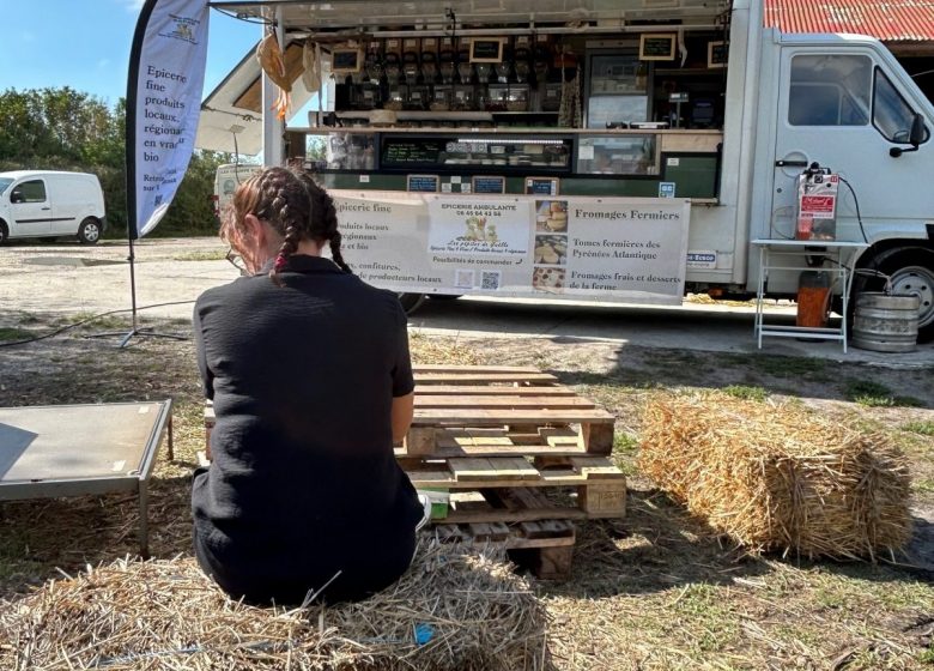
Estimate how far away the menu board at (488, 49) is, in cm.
985.2
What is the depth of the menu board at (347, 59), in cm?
1020.3
